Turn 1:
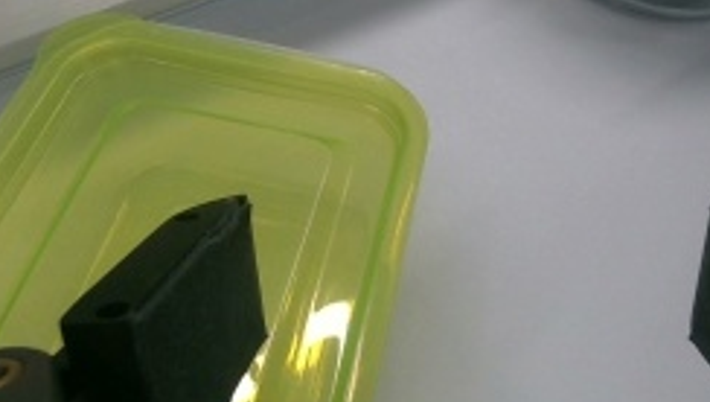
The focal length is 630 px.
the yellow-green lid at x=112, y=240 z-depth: 212 millimeters.
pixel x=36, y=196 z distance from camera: 176 millimeters.
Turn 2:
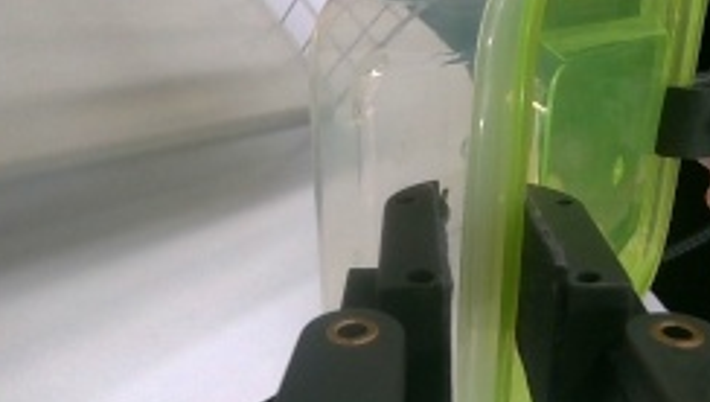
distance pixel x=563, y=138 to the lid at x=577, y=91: 14 millimeters.
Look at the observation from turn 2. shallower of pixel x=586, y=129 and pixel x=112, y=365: Pixel x=586, y=129.
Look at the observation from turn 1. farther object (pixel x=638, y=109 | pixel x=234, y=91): Pixel x=638, y=109.
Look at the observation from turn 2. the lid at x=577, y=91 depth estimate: 186 millimeters.
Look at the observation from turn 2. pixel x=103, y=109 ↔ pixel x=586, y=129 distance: 232 millimeters.
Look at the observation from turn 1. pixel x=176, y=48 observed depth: 197 millimeters.
